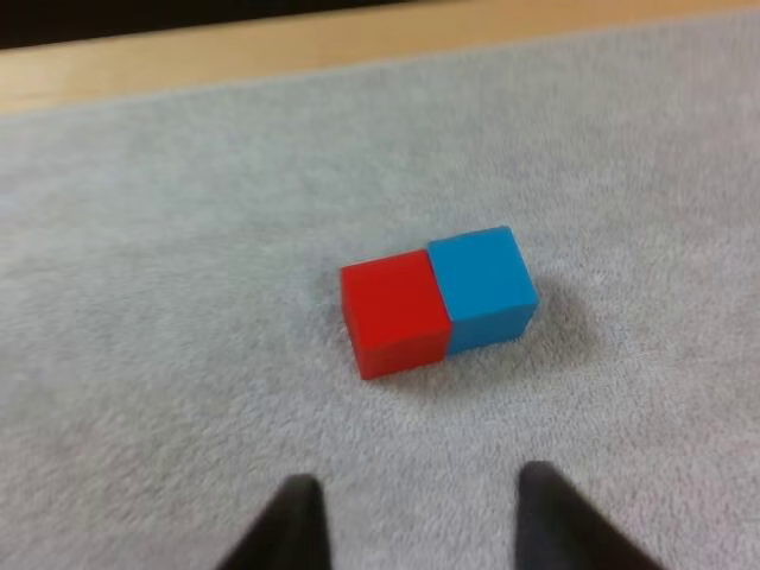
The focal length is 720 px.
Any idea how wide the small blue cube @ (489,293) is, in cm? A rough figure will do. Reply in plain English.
The real-world width of the small blue cube @ (489,293) is close to 4 centimeters.
